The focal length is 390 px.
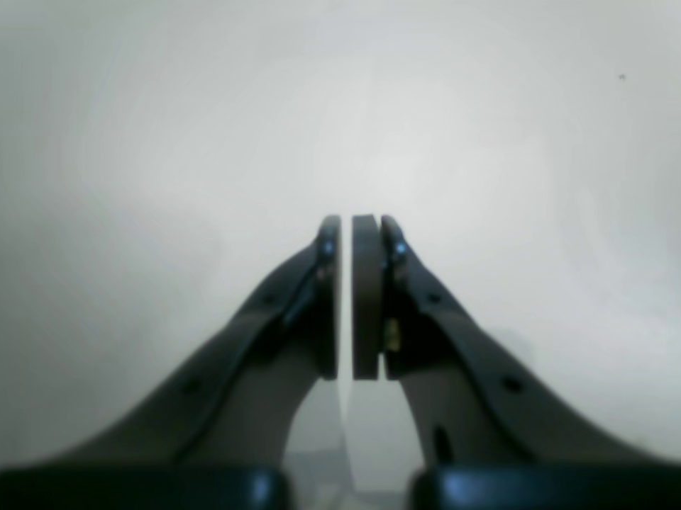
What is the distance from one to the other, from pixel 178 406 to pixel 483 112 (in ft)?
0.547

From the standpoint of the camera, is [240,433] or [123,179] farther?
[123,179]

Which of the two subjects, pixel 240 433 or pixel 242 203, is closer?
pixel 240 433

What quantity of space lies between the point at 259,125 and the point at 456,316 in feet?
0.433

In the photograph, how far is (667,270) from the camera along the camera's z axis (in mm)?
163

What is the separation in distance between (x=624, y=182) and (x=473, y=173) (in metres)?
0.068

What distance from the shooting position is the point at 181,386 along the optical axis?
63 mm

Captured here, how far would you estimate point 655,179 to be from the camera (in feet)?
0.544

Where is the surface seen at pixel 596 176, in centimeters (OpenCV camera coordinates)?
(11.4, -3.5, 16.7)

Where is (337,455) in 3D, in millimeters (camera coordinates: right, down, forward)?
(-1, 87, 166)

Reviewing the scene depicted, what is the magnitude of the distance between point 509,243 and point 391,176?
0.196 feet

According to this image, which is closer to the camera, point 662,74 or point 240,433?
point 240,433

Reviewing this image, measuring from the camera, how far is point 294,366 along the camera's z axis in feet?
0.289

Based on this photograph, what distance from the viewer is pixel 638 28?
170 millimetres

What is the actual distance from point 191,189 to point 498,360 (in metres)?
0.149

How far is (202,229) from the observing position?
0.171 metres

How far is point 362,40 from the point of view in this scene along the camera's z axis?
173 mm

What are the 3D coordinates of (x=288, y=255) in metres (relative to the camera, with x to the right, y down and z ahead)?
(-0.023, 0.000, 0.170)

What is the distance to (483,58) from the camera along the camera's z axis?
0.171 m

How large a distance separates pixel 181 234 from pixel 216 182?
0.027 m

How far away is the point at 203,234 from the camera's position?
0.171 meters
